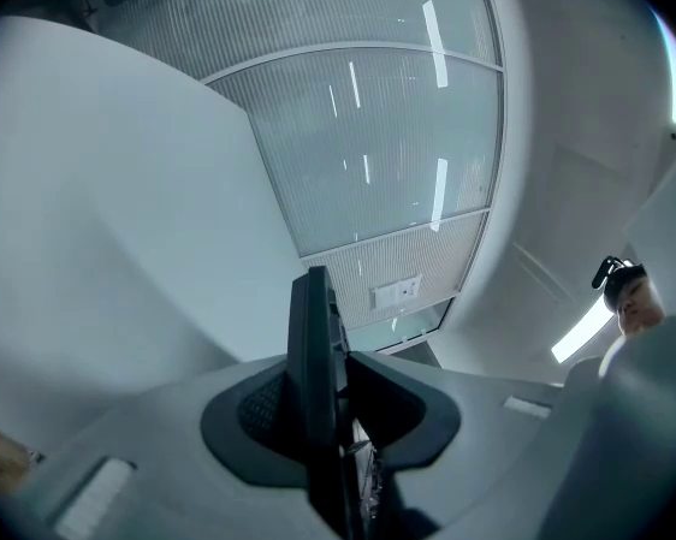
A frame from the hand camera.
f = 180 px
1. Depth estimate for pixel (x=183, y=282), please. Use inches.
6.1 inches
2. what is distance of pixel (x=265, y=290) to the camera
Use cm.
41.7 centimeters
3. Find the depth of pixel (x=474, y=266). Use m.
1.501 meters
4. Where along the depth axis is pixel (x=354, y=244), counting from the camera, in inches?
46.5 inches
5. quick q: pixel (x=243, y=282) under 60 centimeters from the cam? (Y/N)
Y
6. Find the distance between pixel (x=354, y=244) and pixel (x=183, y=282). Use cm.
107.6 centimeters
